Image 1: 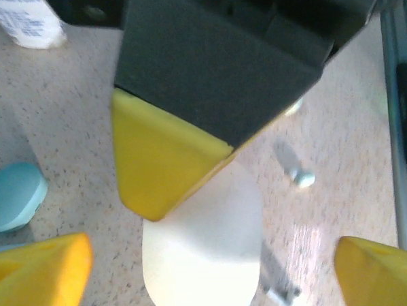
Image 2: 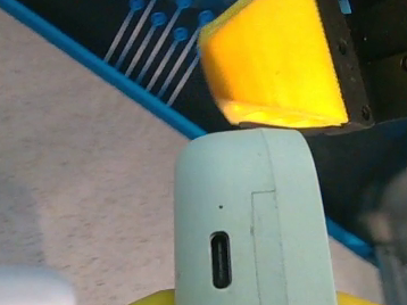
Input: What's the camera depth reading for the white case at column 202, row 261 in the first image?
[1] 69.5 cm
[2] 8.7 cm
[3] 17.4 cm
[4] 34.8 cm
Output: [2]
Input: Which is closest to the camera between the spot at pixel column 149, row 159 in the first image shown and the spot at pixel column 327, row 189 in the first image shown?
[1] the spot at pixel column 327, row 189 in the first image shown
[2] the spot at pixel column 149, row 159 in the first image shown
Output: [2]
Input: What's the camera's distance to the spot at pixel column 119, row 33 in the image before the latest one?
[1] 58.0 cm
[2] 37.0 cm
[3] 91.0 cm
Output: [2]
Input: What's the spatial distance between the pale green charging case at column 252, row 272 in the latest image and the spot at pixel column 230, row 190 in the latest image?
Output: 1.4 cm
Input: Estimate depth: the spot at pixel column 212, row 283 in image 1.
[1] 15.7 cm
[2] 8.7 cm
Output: [2]
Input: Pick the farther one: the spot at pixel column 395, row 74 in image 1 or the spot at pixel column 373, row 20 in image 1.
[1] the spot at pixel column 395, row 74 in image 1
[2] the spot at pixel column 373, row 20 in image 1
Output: [2]
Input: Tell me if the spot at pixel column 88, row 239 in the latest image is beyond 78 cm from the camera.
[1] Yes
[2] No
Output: [2]
